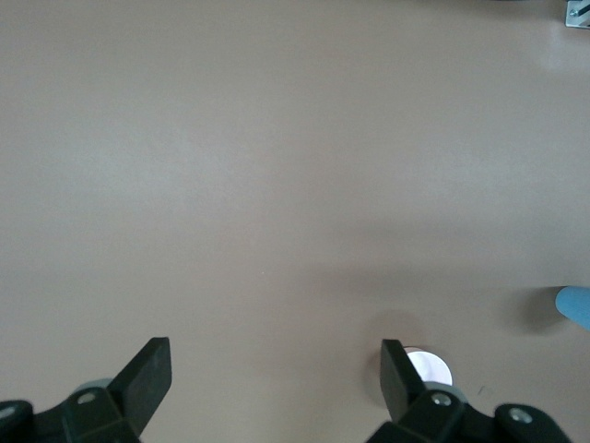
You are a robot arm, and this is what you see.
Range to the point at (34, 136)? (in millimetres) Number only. 586
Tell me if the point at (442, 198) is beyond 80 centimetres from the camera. No
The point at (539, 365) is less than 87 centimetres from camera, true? Yes
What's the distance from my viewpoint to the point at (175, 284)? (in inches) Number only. 24.2
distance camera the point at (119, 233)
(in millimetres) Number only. 604
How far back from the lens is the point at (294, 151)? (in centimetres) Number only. 60.5
